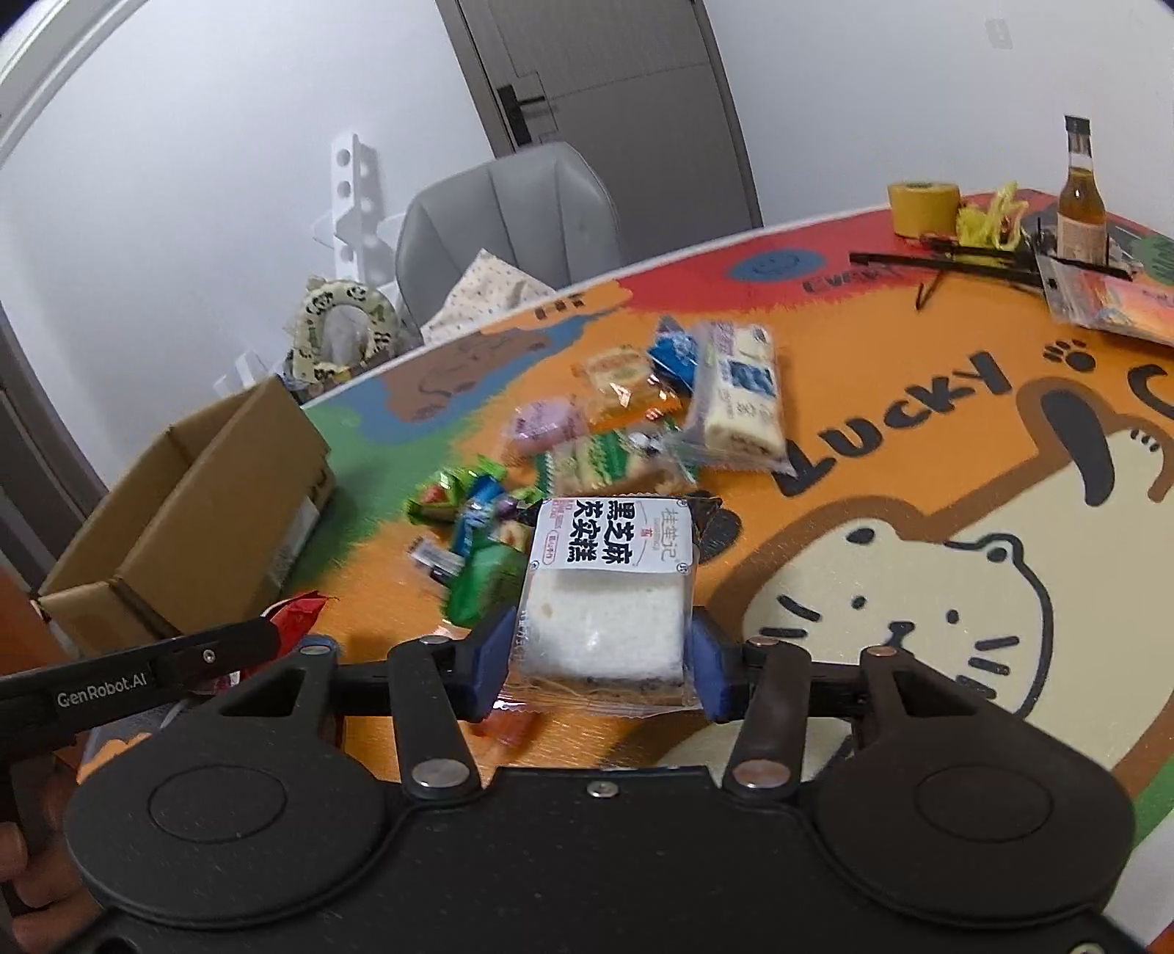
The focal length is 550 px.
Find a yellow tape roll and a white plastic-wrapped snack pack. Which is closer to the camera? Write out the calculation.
Yellow tape roll: at (923, 207), depth ≈ 42.4 cm
White plastic-wrapped snack pack: at (605, 607), depth ≈ 13.8 cm
Compare the depths: 13.8 < 42.4
Closer: white plastic-wrapped snack pack
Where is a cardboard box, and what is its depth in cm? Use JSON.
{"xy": [193, 544], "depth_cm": 23.5}
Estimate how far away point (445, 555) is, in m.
0.258
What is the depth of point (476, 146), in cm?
162.7
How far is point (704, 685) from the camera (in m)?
0.105
